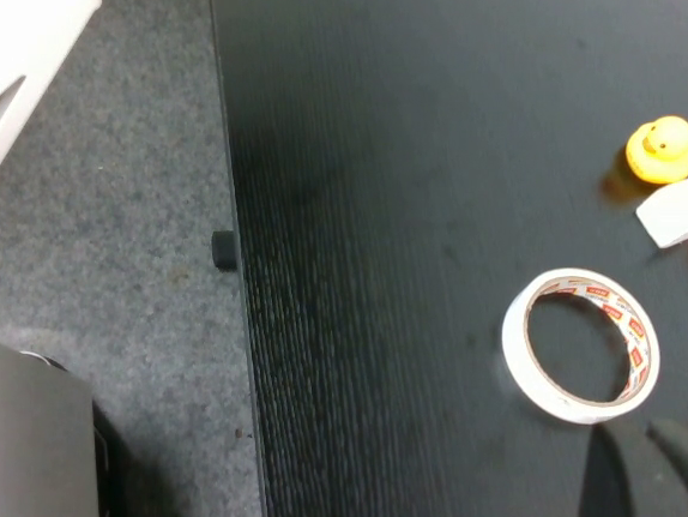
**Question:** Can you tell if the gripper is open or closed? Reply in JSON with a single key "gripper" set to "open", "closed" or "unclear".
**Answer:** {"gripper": "unclear"}

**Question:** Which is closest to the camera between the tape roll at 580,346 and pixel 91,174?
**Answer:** the tape roll at 580,346

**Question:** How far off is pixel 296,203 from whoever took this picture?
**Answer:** 42.9 cm

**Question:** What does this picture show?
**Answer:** A dark tabletop seen from above holds a white roll of tape, a yellow rubber duck and part of a white object, with grey carpet beyond the table's edge.

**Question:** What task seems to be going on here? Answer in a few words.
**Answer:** Possibly reaching for a tabletop object

